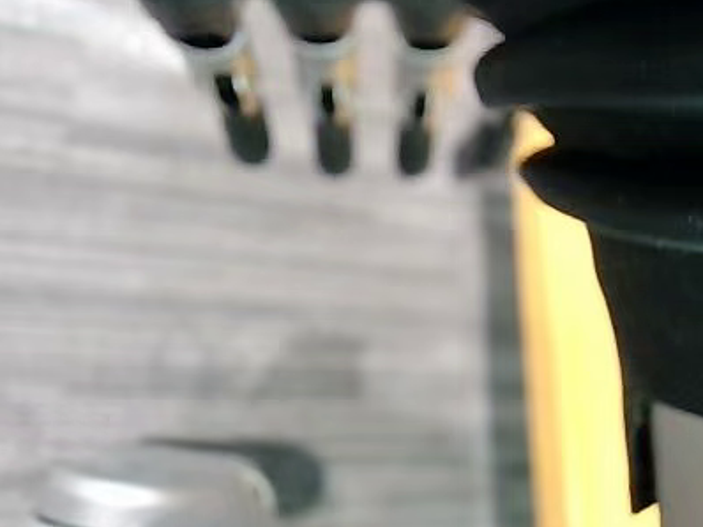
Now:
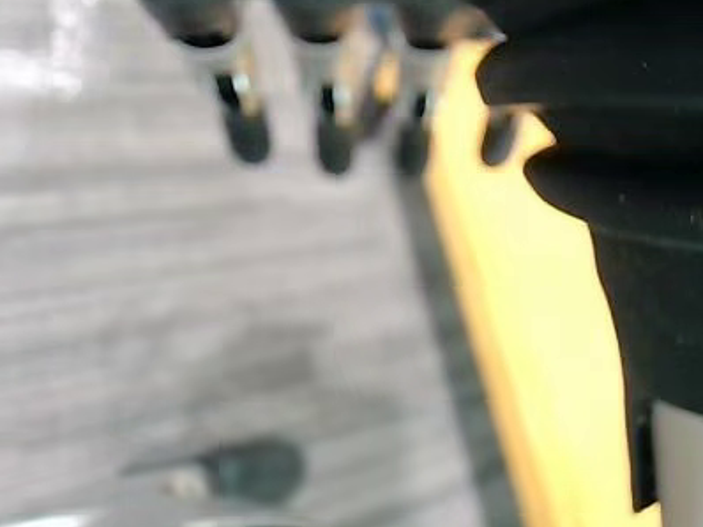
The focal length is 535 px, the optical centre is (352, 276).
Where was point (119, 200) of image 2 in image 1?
[218, 180]
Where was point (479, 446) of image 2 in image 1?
[513, 522]
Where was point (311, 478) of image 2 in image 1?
[329, 500]
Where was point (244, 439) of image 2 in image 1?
[274, 439]
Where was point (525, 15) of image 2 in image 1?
on the gripper
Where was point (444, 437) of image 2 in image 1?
[477, 500]
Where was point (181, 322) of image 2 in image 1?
[244, 308]
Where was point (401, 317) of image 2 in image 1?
[462, 362]
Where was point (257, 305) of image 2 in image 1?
[320, 311]
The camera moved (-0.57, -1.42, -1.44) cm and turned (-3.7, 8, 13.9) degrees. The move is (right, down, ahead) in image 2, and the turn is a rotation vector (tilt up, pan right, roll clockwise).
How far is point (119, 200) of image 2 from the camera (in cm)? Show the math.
Match in image 1: (218, 180)
Lens distortion: small
Without the rotation = (218, 180) rotated by (3.7, -8, -13.9) degrees = (109, 185)
Parallax in y = 185 - 200 = -15 px
Pixels from centre = 185 - 276 = -91 px
Depth = (focal length * move down - pixels from centre * move ahead) / parallax = (535 * (-1.42) - (-91) * (-1.44)) / (-15) = (-759.7 - 131.04) / (-15) = -890.74 / (-15) = 59.4 cm
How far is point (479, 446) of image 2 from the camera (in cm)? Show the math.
Match in image 1: (513, 522)
Lens distortion: small
Without the rotation = (513, 522) rotated by (3.7, -8, -13.9) degrees = (479, 439)
Parallax in y = 439 - 446 = -7 px, too small to triangulate
Depth by eye ≈ 65.2 cm
